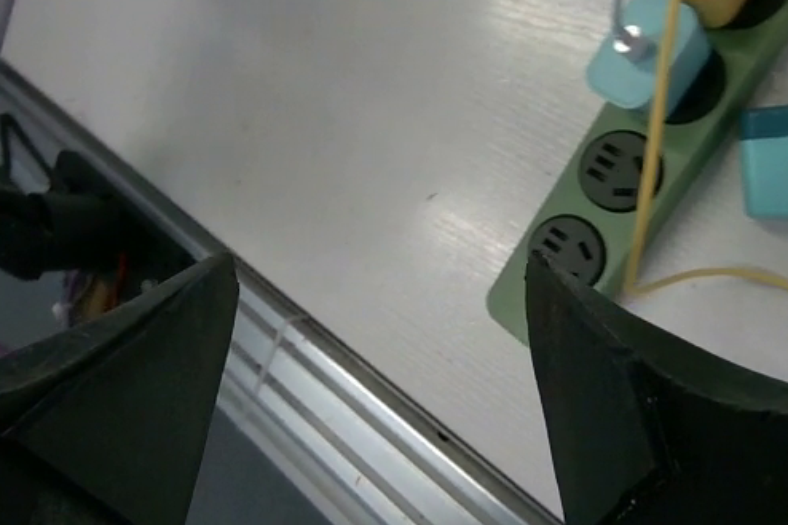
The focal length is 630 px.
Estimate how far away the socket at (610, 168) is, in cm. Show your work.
Actual span: about 3.5 cm
Edge pixels: (604, 208), (617, 131)
Span in the image = sqrt((617 - 604)^2 + (208 - 131)^2) = 78 px
Distance = focal length * actual span / span in the image = 630 * 3.5 / 78 = 28.3 cm
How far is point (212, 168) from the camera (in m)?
0.473
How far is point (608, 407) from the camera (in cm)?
8.6
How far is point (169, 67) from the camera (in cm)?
50.9
